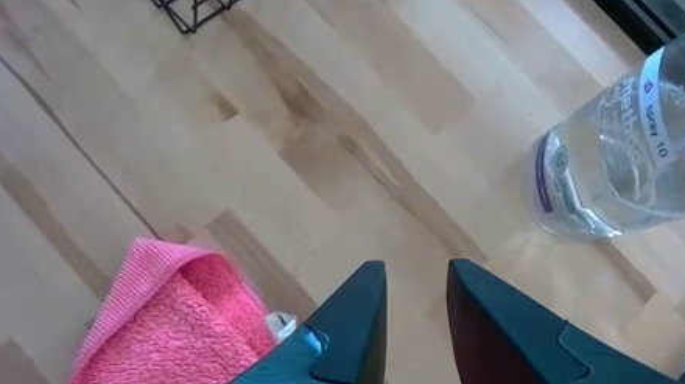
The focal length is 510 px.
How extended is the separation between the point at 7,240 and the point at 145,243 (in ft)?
0.267

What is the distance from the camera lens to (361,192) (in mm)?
329

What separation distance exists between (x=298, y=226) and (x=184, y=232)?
0.068 metres

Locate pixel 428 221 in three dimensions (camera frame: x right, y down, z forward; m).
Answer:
(0.057, 0.019, 0.329)

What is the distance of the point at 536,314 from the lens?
0.249 ft

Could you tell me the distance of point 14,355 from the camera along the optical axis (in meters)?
0.283

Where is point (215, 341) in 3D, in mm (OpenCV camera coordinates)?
(-65, 77, 265)

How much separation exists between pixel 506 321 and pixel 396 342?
24.4 cm

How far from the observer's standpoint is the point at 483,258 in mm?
327

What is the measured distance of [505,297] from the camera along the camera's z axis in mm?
83

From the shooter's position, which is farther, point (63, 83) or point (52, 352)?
point (63, 83)

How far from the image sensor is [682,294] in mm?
337

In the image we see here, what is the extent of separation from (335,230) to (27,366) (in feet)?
0.605

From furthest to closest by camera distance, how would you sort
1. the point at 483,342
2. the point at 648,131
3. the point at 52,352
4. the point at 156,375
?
the point at 52,352 > the point at 156,375 > the point at 648,131 > the point at 483,342

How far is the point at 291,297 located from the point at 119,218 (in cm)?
11.2

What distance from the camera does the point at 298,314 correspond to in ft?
1.000

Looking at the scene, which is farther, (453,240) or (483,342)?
(453,240)

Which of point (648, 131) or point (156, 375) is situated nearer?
point (648, 131)

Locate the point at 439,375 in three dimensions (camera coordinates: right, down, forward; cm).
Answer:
(6.0, 11.3, 30.5)

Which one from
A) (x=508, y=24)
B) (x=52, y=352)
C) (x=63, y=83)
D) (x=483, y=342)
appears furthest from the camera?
(x=508, y=24)

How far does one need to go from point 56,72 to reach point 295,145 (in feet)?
0.502

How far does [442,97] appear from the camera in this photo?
0.354 meters

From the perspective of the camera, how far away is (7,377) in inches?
11.03
